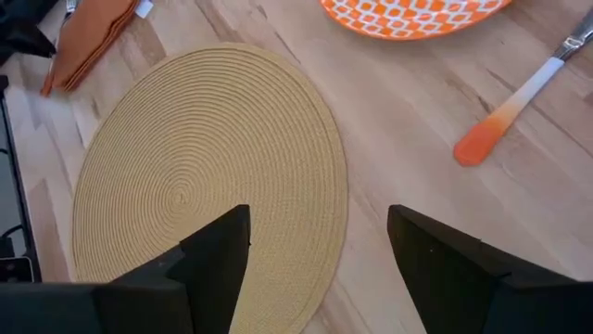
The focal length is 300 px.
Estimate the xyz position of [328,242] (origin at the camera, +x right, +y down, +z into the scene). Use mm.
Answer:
(29, 65, 261)

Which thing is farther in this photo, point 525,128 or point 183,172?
point 183,172

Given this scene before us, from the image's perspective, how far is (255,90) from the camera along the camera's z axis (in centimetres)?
32.4

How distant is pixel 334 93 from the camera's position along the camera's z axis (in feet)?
0.95

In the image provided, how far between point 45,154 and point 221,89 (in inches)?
12.95

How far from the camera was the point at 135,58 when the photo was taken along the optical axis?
16.48 inches

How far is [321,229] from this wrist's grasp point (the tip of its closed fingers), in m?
0.16

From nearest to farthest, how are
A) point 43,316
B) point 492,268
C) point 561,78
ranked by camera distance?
point 43,316
point 492,268
point 561,78

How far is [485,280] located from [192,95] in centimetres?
35.7

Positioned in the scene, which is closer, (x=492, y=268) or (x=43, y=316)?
(x=43, y=316)

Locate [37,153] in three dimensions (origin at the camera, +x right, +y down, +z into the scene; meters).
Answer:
(-0.405, -0.023, 0.468)

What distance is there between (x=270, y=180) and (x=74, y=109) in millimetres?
363

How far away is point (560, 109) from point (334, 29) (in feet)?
0.66

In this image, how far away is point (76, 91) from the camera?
0.46 meters

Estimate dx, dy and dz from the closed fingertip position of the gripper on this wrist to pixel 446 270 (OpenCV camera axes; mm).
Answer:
(27, 7, -36)

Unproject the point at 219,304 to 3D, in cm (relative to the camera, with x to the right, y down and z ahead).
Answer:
(-1.8, 3.3, 7.3)

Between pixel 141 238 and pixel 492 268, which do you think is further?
pixel 141 238

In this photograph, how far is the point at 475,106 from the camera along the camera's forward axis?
238mm

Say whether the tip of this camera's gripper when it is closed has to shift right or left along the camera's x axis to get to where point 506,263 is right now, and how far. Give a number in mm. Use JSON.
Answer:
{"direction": "right", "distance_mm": 35}

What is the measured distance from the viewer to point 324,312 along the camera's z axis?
0.25 metres

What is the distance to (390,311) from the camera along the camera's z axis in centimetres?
23.2

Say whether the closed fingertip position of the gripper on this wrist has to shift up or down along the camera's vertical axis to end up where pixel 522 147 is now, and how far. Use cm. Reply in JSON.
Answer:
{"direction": "up", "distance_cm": 3.4}

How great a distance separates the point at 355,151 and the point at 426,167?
61mm

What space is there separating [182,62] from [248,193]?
0.20 m

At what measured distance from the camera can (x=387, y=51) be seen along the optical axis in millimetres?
276

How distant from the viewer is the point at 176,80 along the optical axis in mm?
374

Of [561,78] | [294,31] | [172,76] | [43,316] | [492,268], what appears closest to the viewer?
[43,316]
